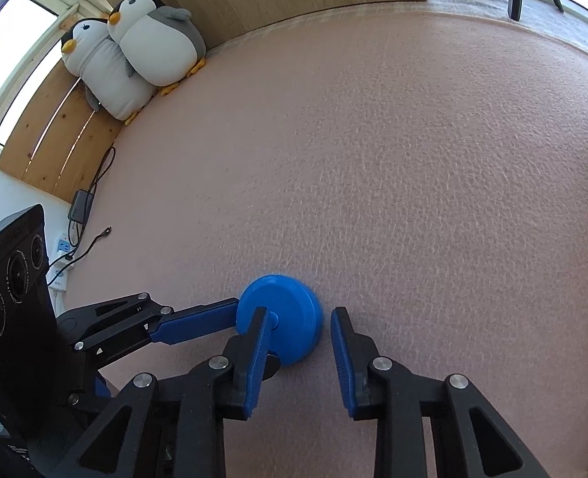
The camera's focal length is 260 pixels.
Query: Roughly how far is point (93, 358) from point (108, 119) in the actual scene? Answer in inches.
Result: Approximately 23.2 in.
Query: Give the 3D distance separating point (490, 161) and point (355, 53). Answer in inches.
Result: My estimate is 6.2 in.
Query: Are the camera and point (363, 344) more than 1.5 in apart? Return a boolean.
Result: True
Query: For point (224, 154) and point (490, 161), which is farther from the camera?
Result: Point (224, 154), by depth.
